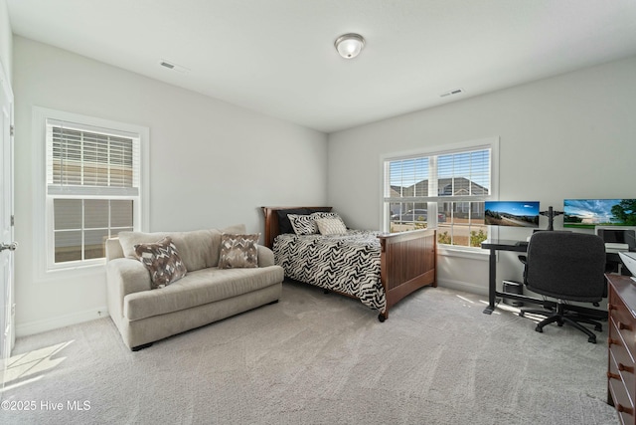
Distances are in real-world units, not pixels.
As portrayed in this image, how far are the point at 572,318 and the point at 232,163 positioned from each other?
4.25m

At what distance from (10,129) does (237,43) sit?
1894 mm

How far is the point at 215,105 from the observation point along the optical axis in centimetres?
370

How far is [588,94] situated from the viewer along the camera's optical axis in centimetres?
285

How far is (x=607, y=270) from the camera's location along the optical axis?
2.58 metres

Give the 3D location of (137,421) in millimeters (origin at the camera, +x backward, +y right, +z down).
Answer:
(-1479, -978, 1132)

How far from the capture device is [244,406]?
1592mm

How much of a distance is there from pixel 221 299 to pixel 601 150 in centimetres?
413

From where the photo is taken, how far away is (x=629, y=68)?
2660mm

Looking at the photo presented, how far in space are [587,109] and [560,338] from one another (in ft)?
7.67

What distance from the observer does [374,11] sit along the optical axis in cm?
203

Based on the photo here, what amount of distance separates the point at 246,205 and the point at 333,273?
1733 millimetres

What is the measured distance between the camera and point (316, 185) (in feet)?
17.1

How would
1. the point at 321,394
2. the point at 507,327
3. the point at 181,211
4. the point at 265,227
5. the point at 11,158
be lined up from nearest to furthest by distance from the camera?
1. the point at 321,394
2. the point at 11,158
3. the point at 507,327
4. the point at 181,211
5. the point at 265,227

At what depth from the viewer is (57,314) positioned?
2600mm

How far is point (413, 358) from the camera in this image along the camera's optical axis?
6.85 feet

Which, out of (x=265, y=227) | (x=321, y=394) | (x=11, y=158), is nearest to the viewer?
(x=321, y=394)

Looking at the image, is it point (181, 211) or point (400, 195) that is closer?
point (181, 211)

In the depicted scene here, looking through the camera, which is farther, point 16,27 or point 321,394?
point 16,27

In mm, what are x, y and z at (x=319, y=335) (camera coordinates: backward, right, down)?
(-2441, 13, 1103)

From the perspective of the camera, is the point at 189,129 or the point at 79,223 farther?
the point at 189,129

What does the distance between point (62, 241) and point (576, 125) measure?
5.43 meters

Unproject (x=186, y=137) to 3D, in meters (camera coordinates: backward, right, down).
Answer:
(-3.44, -1.66, -0.94)
